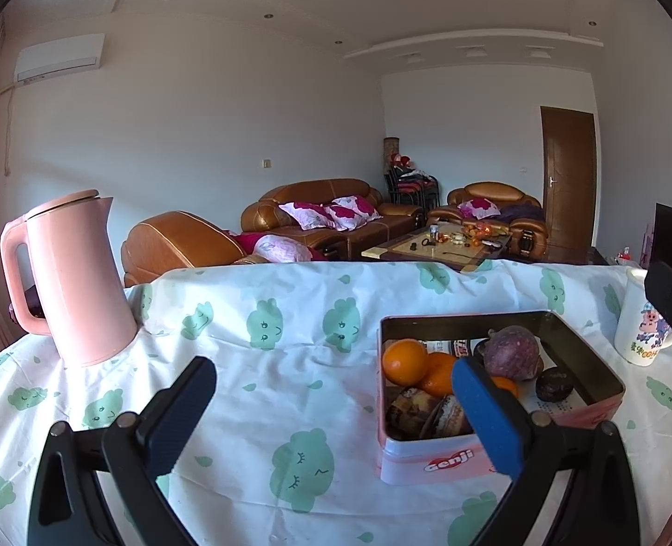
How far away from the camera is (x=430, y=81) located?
364.9cm

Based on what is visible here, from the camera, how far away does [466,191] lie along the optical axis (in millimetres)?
3620

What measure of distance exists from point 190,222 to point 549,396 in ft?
4.620

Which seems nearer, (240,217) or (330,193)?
(240,217)

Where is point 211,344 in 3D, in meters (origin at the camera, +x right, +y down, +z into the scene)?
(-0.146, 0.083, 0.303)

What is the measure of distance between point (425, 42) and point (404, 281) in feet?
13.371

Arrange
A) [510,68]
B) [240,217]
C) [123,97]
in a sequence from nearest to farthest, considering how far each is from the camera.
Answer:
[123,97] < [240,217] < [510,68]

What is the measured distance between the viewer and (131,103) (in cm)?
154.3

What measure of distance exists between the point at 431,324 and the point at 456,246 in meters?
1.706

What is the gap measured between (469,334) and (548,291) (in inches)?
5.69

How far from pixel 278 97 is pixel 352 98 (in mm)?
1427

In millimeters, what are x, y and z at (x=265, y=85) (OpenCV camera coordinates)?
(-749, -2033, 2521)

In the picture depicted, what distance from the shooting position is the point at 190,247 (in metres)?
1.099

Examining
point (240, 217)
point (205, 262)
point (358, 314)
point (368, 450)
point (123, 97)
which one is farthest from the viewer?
point (240, 217)

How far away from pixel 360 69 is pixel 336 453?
4.799m

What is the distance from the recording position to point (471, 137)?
11.880 feet

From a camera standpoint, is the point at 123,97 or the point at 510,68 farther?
the point at 510,68

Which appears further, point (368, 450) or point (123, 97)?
point (123, 97)

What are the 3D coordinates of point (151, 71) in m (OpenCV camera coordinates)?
(-1.566, -1.731, 1.574)

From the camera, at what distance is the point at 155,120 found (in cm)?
176.0

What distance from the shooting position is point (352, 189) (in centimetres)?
346.3

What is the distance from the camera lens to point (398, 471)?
13.9 cm

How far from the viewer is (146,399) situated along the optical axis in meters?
0.208
